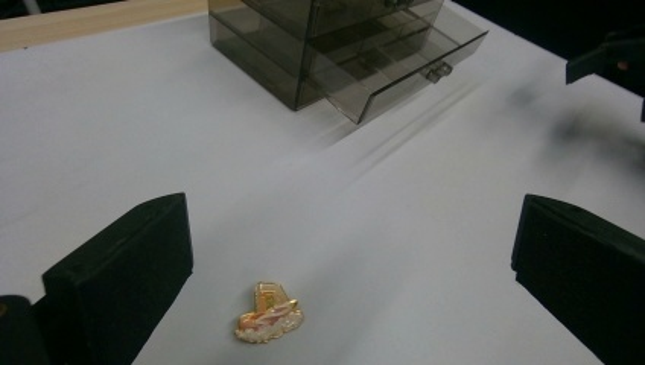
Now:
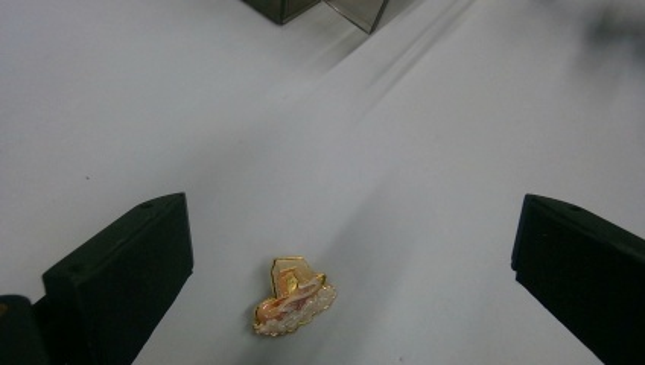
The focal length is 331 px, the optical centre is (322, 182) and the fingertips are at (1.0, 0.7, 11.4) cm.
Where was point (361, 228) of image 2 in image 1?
[341, 266]
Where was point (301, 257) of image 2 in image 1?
[280, 284]
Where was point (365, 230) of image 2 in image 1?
[345, 268]
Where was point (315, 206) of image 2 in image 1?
[299, 247]
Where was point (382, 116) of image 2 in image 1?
[365, 185]
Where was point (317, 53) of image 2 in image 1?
[319, 134]
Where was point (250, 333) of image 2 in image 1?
[233, 337]
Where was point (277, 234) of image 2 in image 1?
[265, 266]
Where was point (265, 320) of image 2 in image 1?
[244, 328]
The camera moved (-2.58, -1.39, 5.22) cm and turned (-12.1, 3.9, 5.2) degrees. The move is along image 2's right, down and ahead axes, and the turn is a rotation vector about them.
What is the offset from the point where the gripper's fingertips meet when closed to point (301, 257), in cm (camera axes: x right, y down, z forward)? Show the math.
Same point in image 1: (280, 284)
Lens distortion: small
Without the rotation = (280, 284) rotated by (12.1, -3.9, -5.2) degrees = (265, 216)
Parallax in y = 216 - 257 = -41 px
Pixels from centre = 216 - 182 = 34 px
Depth = (focal length * move down - pixels from centre * move ahead) / parallax = (331 * (-1.39) - 34 * 5.22) / (-41) = (-460.09 - 177.48) / (-41) = -637.57 / (-41) = 15.6 cm
Right of the camera = (x - centre x) * depth / focal length = (301 - 322) * 15.6 / 331 = -1.0 cm
Down from the camera = (y - centre y) * depth / focal length = (257 - 182) * 15.6 / 331 = 3.5 cm
Offset = (right, down, depth) - fingertips = (-1.0, 3.5, 15.6) - (1.0, 0.7, 11.4) = (-2.0, 2.8, 4.2) cm
Would closing now pinch that exact spot? no
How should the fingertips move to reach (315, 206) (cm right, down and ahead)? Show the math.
Same point in image 1: (299, 247)
Lens distortion: small
Without the rotation = (299, 247) rotated by (12.1, -3.9, -5.2) degrees = (280, 179)
Parallax in x = 280 - 315 = -35 px
Pixels from centre = 280 - 322 = -42 px
Depth = (focal length * move right - pixels from centre * move ahead) / parallax = (331 * (-2.58) - (-42) * 5.22) / (-35) = (-853.98 - (-219.24)) / (-35) = -634.74 / (-35) = 18.1 cm
Right of the camera = (x - centre x) * depth / focal length = (315 - 322) * 18.1 / 331 = -0.4 cm
Down from the camera = (y - centre y) * depth / focal length = (206 - 182) * 18.1 / 331 = 1.3 cm
Offset = (right, down, depth) - fingertips = (-0.4, 1.3, 18.1) - (1.0, 0.7, 11.4) = (-1.4, 0.6, 6.7) cm
Would closing now pinch that exact spot? no
